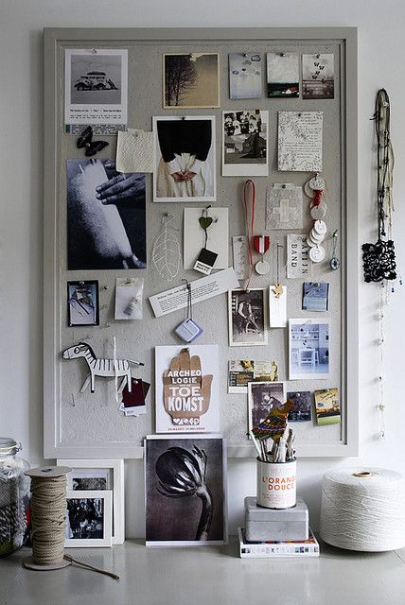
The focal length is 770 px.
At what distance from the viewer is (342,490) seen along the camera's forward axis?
195 centimetres

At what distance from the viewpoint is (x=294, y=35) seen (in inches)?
83.3

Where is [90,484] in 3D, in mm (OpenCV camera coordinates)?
(-305, 495, 2102)

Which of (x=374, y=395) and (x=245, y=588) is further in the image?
(x=374, y=395)

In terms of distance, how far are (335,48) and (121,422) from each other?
1.18 meters

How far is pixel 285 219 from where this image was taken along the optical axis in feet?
6.97

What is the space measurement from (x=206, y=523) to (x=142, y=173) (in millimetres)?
967

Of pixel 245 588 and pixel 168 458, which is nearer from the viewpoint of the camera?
pixel 245 588

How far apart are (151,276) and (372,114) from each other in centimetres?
76

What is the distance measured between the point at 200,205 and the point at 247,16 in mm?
545

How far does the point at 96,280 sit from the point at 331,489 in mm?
837

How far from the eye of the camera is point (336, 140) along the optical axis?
213cm

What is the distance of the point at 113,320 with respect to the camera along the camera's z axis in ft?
7.00

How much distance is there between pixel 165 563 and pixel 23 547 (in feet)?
1.33

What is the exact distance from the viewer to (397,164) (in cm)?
215

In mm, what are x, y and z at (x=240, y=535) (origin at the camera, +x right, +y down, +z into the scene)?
(100, 608, 2016)

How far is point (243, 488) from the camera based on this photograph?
2.14m

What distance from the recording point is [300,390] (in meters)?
2.12

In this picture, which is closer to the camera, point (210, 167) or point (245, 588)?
point (245, 588)

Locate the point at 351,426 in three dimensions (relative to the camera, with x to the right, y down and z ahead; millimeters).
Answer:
(406, 339, 2107)

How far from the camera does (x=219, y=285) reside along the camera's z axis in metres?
2.12
